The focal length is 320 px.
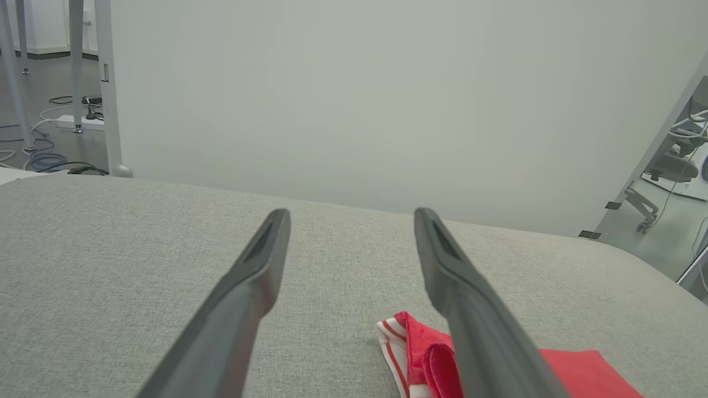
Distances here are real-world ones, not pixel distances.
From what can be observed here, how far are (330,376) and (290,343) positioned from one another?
41mm

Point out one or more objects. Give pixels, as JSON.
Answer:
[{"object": "garment", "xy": [599, 396]}]

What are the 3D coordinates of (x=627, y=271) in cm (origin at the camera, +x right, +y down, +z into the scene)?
(45.4, 12.0, 53.1)

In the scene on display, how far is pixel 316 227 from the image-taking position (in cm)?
40.9

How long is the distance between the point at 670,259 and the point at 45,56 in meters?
4.158

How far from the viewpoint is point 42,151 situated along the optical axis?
1.103 meters

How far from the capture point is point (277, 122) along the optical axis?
657 mm

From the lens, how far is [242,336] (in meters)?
0.068

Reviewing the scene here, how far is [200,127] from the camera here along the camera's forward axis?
64.8 cm

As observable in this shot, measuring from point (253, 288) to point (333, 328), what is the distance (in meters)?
0.218

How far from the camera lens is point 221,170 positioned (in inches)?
27.47

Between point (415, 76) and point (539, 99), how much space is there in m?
0.276

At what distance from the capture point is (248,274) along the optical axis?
3.03 inches

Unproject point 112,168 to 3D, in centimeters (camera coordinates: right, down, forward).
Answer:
(-54.0, -6.9, 67.3)

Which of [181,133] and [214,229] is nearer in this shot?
[214,229]

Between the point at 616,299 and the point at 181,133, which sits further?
the point at 181,133

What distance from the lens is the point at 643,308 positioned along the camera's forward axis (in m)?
0.430

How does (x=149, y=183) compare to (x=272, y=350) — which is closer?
(x=272, y=350)
